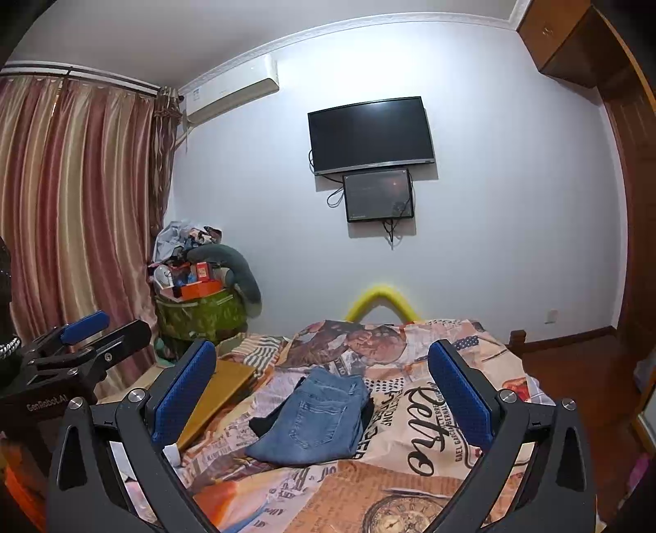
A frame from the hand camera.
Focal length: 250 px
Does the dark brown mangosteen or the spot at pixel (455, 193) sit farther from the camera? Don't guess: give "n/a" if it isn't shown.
n/a
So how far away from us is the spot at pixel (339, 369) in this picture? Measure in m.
~0.74 m
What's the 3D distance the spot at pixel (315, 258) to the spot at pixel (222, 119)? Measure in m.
~1.38 m
